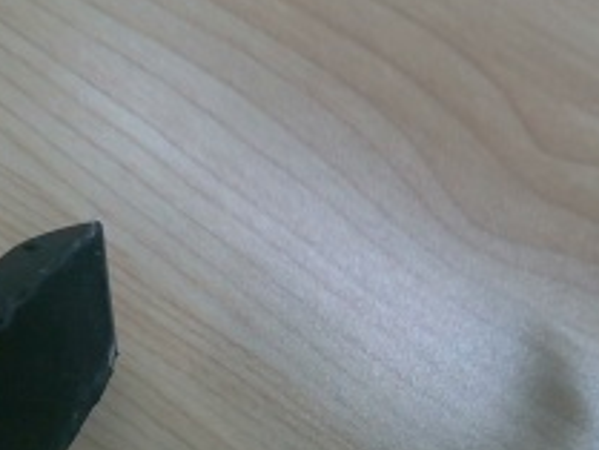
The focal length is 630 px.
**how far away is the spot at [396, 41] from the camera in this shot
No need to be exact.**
15cm

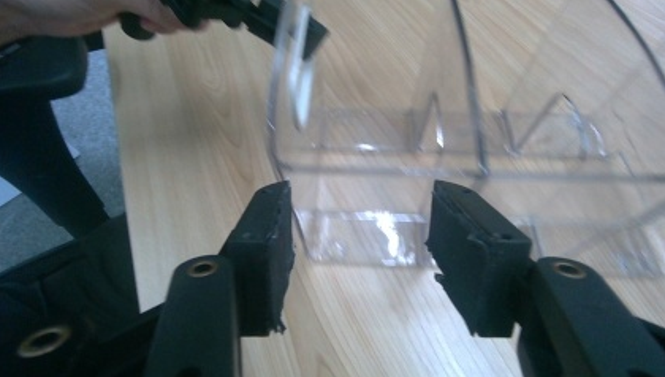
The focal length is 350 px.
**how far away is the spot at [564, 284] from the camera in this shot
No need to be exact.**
6cm

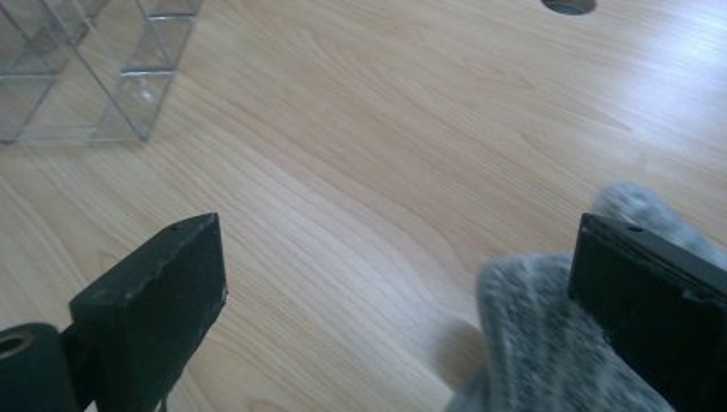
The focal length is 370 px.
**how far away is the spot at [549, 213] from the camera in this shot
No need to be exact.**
22cm

